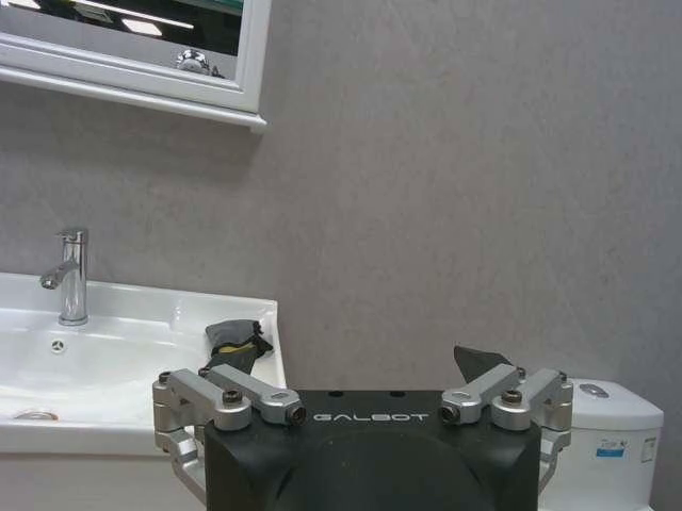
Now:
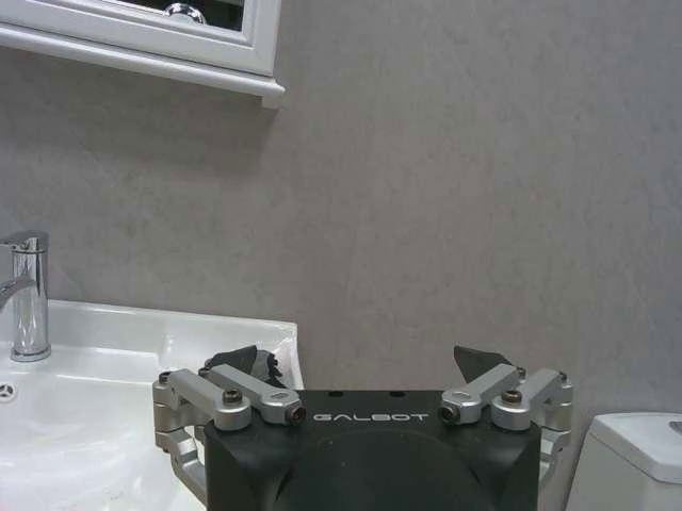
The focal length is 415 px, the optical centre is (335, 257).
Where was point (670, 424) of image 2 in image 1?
[580, 386]
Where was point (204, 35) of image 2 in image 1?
[205, 83]
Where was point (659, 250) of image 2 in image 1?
[573, 246]
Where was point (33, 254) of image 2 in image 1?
[78, 244]
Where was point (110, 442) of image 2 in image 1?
[135, 383]
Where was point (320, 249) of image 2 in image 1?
[296, 243]
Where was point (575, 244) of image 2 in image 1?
[503, 240]
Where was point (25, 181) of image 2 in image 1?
[68, 189]
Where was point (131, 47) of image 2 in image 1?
[153, 93]
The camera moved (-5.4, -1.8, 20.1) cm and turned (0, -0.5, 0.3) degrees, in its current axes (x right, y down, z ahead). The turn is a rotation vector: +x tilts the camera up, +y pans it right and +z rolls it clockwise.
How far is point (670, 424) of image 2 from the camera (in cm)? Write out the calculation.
Match in image 1: (580, 386)
Lens distortion: small
Corrected for the turn = (580, 386) rotated by (0, 0.5, -0.3) degrees = (586, 385)
Disparity in x = 586 − 670 = -84 px
Pixels from centre = 586 − 335 = 251 px
Depth = (focal length × move right − pixels from centre × move ahead) ÷ disparity = (415 × (-5.4) − 251 × 20.1) ÷ (-84) = (-2241 − 5045.1) ÷ (-84) = -7286.1 ÷ (-84) = 86.7 cm
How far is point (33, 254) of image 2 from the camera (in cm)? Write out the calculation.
Match in image 1: (78, 244)
Lens distortion: small
Corrected for the turn = (78, 244) rotated by (0, 0.5, -0.3) degrees = (83, 245)
Disparity in x = 83 − 33 = 50 px
Pixels from centre = 83 − 335 = -252 px
Depth = (focal length × move right − pixels from centre × move ahead) ÷ disparity = (415 × (-5.4) − (-252) × 20.1) ÷ 50 = (-2241 − (-5065.2)) ÷ 50 = 2824.2 ÷ 50 = 56.5 cm
